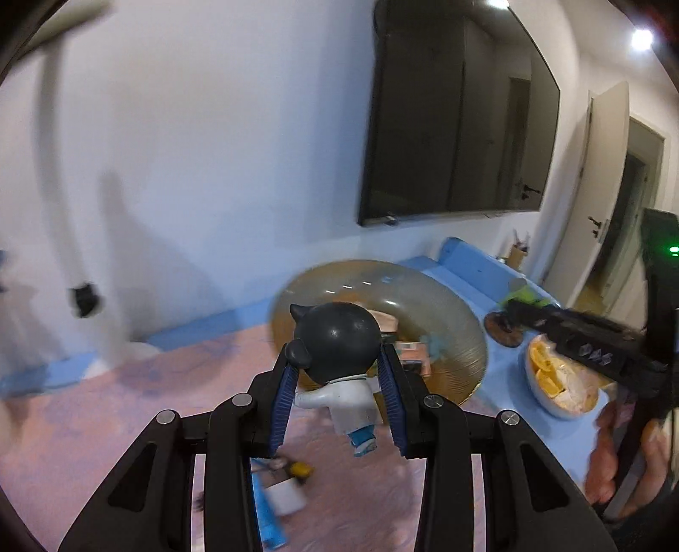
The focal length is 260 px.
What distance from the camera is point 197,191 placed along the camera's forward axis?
28.2 centimetres

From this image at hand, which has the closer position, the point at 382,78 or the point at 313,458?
the point at 313,458

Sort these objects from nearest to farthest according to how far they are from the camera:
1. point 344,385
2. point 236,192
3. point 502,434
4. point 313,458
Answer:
point 502,434, point 344,385, point 313,458, point 236,192

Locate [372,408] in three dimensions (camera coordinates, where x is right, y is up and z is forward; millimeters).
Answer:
(16, -65, 116)

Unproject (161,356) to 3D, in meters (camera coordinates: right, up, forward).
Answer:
(-0.227, -0.101, 0.267)

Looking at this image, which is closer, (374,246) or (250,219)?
(250,219)

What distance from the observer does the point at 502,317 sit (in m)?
0.44

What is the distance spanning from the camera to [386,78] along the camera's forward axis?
236mm

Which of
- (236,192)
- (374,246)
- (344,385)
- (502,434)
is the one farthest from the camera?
(374,246)

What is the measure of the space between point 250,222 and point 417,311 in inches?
11.04

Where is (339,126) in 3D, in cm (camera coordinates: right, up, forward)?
(0.1, 22.3, 34.5)

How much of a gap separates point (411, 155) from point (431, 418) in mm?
327

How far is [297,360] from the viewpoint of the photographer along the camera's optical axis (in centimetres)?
10.6

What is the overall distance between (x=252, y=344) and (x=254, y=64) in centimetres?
36.5

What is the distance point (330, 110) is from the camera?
323 millimetres

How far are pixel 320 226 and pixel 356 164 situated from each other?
120mm

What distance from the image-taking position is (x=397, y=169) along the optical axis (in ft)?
1.03

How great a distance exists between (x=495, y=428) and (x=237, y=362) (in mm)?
303

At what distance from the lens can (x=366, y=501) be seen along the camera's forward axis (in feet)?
0.58

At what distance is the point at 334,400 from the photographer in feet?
0.38

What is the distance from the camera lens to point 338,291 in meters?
0.37

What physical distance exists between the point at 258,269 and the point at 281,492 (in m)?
0.32
